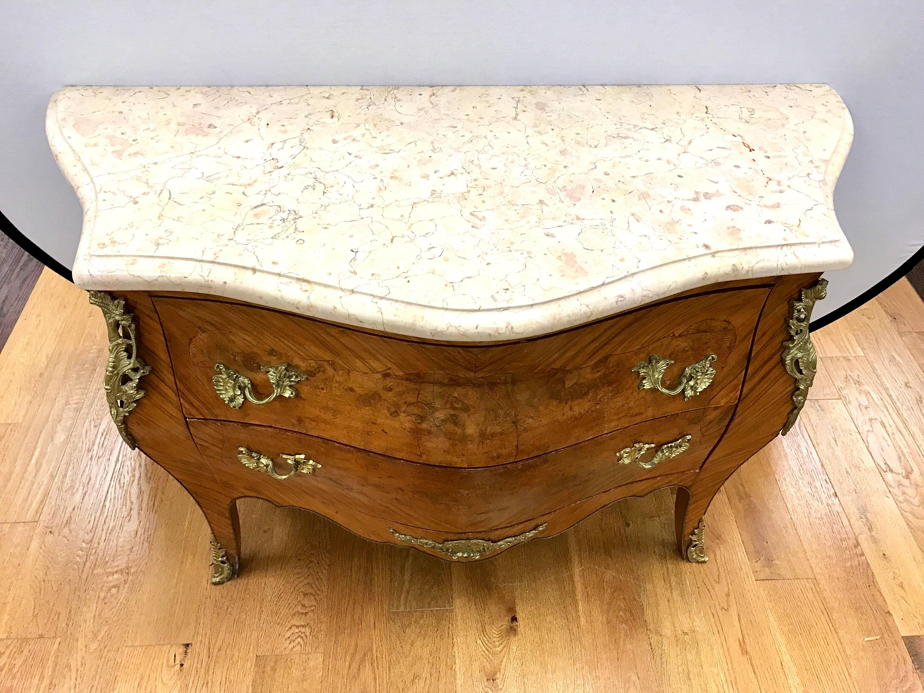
Operator: Which is further into the scene, the point at [789, 74] or the upper drawer near [459, 379]?
Robot: The point at [789, 74]
Operator: How far from the lower drawer near [447, 483] is the upper drawer near [459, 379] (m)?
Robot: 0.22 meters
Operator: Find the depth of the lower drawer near [447, 483]. Give it in m.
Robot: 1.67 meters
Operator: Say the depth of the point at [223, 237]. Give it in m.
Robot: 1.48 meters
Operator: Quick one: depth of the point at [791, 264] (m)?
Robot: 1.48 meters
Operator: Give me the depth of the point at [419, 166]. Give it in m.
Robot: 1.61 meters
Operator: The point at [791, 264] to the point at [419, 166], how far (m)?
Robot: 0.56 meters
